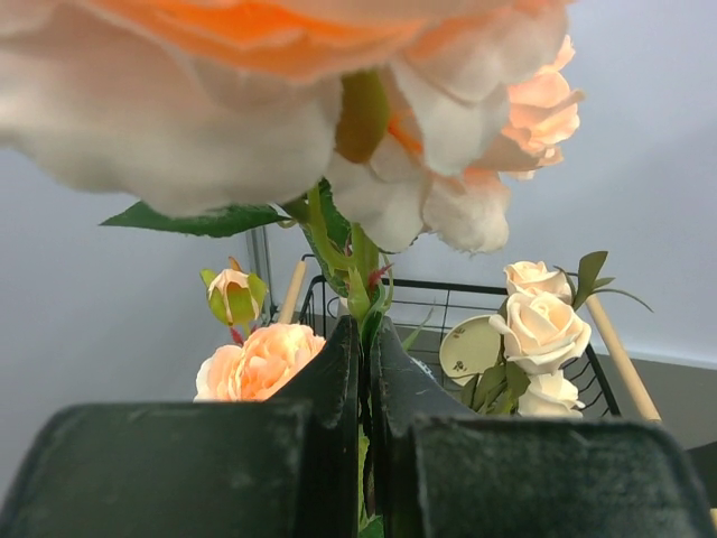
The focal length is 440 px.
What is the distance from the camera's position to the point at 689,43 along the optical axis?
0.56 meters

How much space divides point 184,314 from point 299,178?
0.60 metres

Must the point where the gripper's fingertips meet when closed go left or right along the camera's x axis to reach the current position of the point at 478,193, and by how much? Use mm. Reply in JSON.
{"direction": "right", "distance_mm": 21}

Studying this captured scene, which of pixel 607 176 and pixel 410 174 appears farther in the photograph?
pixel 607 176

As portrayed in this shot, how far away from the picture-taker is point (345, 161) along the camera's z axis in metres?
0.07

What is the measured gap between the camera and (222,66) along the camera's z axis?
0.161 feet

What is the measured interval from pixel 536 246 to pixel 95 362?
26.33 inches

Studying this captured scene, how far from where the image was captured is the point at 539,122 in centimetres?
8.4

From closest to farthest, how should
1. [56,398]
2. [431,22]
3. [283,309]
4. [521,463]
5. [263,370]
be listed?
[521,463]
[431,22]
[263,370]
[56,398]
[283,309]

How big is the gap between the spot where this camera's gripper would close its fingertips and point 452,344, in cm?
60.8

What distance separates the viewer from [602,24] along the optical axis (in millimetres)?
562

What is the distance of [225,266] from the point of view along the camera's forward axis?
72.9cm

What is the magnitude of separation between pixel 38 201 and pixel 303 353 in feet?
0.96

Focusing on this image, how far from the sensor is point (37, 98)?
4.9 centimetres

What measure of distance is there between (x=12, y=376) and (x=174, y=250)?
0.24 metres

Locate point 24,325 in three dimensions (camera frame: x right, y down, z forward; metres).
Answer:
(-0.277, 0.045, 0.352)

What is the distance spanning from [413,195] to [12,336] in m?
0.40

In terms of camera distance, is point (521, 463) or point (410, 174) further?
point (410, 174)

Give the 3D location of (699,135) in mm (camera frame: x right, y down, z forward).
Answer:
(479, -192, 619)

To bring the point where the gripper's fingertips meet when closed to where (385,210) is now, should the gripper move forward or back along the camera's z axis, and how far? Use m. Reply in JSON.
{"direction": "back", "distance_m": 0.069}

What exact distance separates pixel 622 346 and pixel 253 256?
628 millimetres

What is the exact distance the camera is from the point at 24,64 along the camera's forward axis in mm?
48

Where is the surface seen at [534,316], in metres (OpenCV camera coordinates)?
(0.084, 0.023, 0.215)

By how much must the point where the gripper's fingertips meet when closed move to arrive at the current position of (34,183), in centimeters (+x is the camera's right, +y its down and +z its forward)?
(-26.3, -8.8, 19.5)

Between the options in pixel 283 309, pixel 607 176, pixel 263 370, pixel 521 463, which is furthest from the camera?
pixel 607 176

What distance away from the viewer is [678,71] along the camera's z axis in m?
0.58

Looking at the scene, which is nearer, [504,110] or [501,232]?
[504,110]
